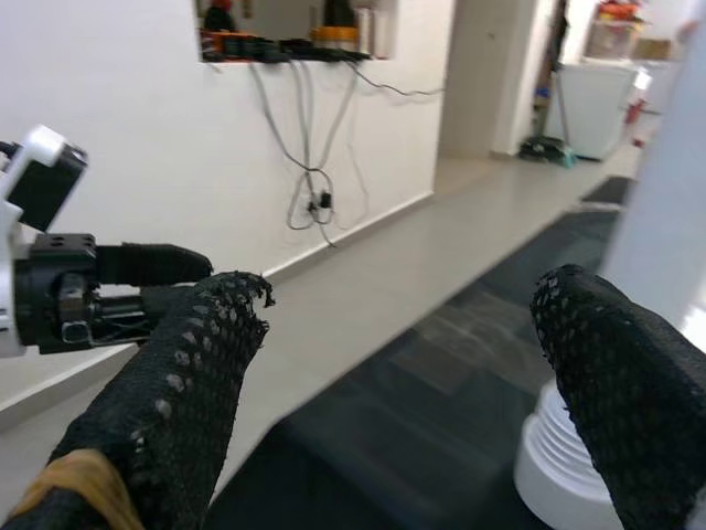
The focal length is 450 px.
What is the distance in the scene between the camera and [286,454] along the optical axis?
263 mm

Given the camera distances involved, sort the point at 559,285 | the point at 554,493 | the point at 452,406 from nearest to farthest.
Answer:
the point at 559,285, the point at 554,493, the point at 452,406

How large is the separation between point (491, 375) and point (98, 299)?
26.2 centimetres

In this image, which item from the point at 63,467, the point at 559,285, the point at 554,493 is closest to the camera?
the point at 63,467

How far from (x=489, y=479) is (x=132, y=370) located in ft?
0.80

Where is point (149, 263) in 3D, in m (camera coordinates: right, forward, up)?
(-0.123, 0.264, -0.003)

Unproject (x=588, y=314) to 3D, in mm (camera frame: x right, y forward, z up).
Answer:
(40, 80, -10)

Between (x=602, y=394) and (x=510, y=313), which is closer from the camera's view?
(x=602, y=394)

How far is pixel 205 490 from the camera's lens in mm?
69

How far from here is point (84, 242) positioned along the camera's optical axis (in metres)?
0.24

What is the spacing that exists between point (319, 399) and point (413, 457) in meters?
0.07

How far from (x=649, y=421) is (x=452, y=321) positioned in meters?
0.33

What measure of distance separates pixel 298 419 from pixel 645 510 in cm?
24.4

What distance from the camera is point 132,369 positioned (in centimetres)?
6.7

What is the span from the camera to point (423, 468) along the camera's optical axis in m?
0.26

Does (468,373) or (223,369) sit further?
(468,373)

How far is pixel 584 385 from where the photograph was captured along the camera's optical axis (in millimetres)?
79

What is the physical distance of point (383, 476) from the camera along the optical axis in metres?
0.25

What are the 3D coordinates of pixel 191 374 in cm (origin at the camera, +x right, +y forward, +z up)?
(-2.5, 6.8, -1.7)

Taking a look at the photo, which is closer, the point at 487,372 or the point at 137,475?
the point at 137,475

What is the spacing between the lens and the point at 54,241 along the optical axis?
231 mm

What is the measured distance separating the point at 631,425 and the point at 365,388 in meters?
0.26

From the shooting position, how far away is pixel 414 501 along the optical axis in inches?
9.48
